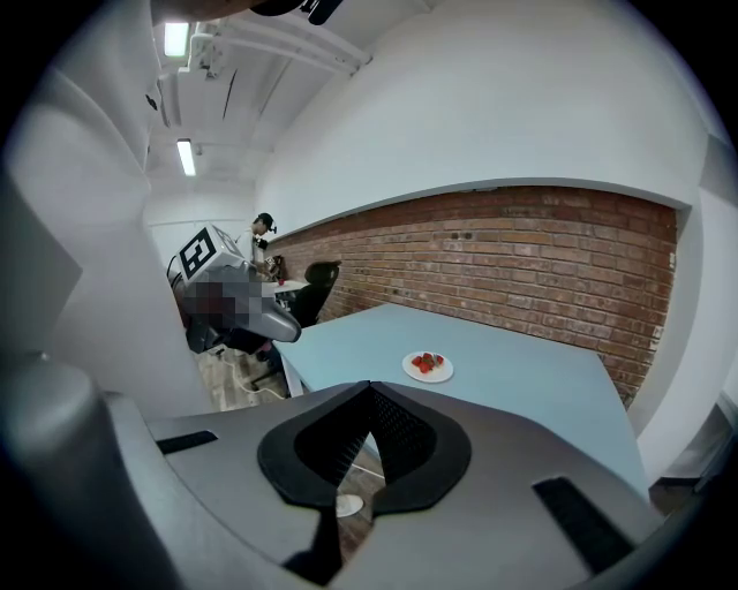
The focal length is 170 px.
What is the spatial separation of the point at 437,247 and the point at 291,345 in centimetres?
86.9

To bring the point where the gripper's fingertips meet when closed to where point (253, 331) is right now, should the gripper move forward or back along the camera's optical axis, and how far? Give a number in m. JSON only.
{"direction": "forward", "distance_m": 0.065}

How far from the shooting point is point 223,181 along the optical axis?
283.1 cm

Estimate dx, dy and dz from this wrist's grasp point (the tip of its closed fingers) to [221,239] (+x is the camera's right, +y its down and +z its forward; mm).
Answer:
(-177, -121, 65)

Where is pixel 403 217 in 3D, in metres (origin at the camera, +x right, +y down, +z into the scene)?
(0.201, -0.484, 1.036)

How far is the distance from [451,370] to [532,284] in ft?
1.841

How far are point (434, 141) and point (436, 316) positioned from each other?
91.8cm

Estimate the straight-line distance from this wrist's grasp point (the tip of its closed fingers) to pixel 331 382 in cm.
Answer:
40.0

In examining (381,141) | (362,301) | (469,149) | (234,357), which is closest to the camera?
(469,149)

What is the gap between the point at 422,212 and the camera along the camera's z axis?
936 millimetres

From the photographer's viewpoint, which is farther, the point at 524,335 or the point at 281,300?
the point at 281,300

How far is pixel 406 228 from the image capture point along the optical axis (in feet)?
3.395

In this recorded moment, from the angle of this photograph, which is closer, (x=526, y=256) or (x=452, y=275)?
(x=526, y=256)

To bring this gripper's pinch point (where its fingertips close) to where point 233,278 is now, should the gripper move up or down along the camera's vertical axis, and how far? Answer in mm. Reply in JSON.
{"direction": "up", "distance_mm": 71}

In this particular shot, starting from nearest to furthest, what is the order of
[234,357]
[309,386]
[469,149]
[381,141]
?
[309,386]
[469,149]
[381,141]
[234,357]

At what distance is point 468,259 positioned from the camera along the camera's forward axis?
804 millimetres

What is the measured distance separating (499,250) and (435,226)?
0.364 meters

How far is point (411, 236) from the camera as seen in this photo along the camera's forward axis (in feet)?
3.345

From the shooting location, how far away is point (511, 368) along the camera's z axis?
0.443m

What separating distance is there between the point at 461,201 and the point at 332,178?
1033 millimetres

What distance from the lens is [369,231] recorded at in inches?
49.59

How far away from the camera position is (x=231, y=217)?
3.189 m

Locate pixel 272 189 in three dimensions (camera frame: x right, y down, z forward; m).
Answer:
(-1.644, -1.748, 2.431)

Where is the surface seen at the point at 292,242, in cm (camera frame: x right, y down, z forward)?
(-115.6, -75.6, 237.6)

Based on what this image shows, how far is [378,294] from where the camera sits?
1286 mm

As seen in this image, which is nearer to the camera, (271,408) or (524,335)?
(271,408)

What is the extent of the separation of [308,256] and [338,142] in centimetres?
128.7
